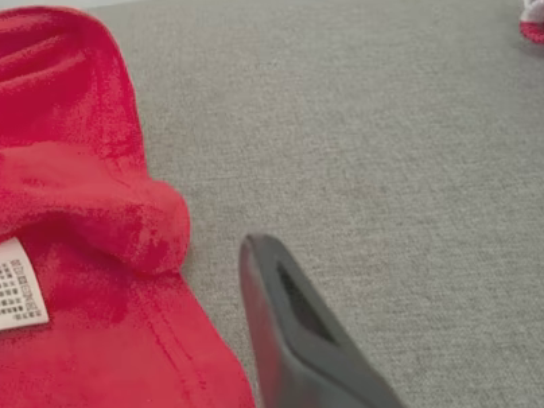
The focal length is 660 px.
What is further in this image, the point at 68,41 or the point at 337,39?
the point at 337,39

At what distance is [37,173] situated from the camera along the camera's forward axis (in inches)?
7.91

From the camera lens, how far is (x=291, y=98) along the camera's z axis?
1.032ft

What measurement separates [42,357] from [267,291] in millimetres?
105

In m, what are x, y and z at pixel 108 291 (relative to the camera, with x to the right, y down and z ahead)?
(-0.051, 0.027, 0.199)

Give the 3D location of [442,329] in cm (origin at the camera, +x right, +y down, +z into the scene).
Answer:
(5.1, 3.8, 21.3)

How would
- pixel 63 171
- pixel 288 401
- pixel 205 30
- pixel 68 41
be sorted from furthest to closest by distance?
pixel 205 30
pixel 68 41
pixel 63 171
pixel 288 401

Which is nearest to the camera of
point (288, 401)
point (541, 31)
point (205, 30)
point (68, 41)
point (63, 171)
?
point (288, 401)

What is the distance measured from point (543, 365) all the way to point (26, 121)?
188 mm

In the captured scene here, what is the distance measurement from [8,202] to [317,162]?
0.129 m

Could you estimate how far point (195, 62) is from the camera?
35.0 cm

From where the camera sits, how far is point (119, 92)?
0.254 m

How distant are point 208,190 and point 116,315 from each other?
8.0cm

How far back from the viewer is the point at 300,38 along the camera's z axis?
0.370 meters

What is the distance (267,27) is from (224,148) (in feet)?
0.433

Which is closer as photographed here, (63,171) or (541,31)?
(63,171)

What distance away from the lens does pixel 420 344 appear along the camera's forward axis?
0.209 m

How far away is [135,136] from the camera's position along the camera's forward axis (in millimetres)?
251

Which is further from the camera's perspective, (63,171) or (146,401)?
(63,171)

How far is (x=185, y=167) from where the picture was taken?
0.271 meters

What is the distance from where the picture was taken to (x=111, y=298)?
19.8cm

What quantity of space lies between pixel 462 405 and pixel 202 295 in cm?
8.3

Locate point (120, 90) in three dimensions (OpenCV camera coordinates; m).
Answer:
(-0.059, -0.045, 0.254)
